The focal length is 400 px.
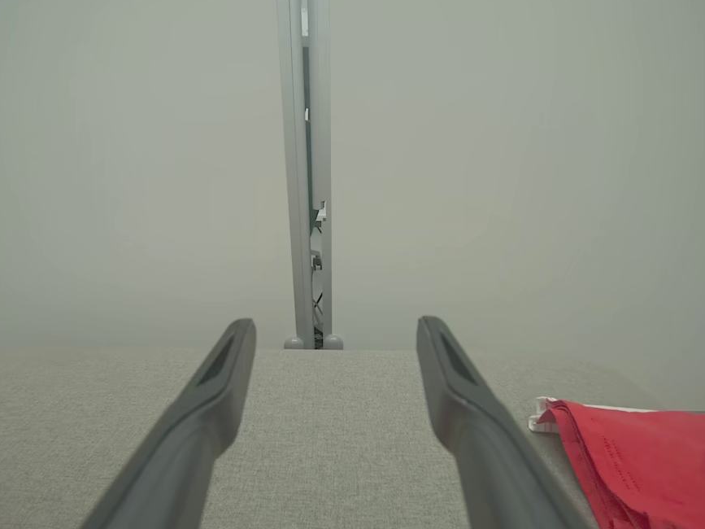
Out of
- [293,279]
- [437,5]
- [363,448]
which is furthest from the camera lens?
[293,279]

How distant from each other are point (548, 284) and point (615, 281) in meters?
0.12

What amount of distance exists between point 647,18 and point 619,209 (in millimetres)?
283

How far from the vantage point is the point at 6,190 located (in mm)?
689

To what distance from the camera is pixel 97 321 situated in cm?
75.9

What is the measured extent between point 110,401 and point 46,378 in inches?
4.06

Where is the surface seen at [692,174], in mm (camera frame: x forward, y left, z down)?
(685, -557, -147)

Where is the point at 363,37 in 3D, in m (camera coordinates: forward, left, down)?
(0.638, -0.015, -0.344)

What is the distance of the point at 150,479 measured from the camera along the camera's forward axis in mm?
59

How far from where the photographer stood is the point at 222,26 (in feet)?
2.05

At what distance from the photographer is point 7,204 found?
2.282 feet

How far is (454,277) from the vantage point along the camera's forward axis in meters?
0.74

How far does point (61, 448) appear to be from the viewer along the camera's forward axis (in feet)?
0.93

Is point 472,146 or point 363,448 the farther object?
point 472,146

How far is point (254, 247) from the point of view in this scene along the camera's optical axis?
2.362 ft

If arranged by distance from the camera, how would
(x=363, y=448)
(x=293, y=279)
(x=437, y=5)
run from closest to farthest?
(x=363, y=448) → (x=437, y=5) → (x=293, y=279)

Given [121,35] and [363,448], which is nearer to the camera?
[363,448]

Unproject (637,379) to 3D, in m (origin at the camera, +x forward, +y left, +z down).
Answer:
(0.795, -0.559, 0.227)

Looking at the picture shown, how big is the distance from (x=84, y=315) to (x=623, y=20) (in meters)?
1.04

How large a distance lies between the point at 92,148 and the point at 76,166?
0.151 feet

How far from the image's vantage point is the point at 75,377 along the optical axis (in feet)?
1.29

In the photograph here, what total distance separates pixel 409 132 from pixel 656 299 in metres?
0.54
